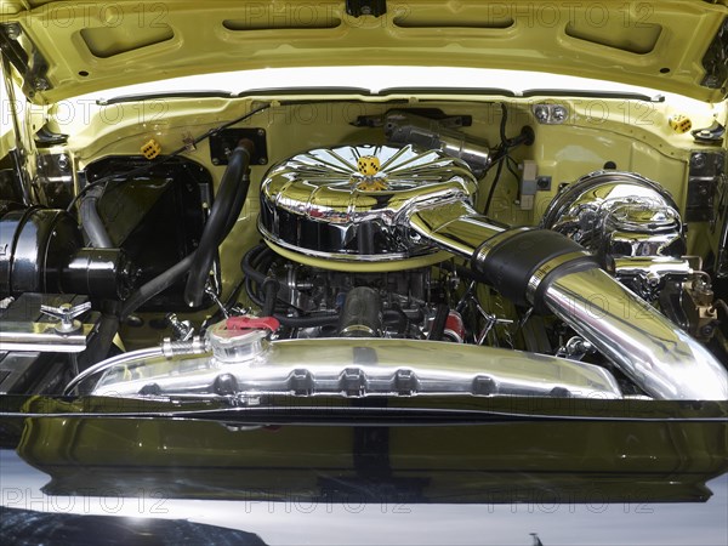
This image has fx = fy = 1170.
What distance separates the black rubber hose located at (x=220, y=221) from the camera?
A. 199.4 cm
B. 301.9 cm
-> A
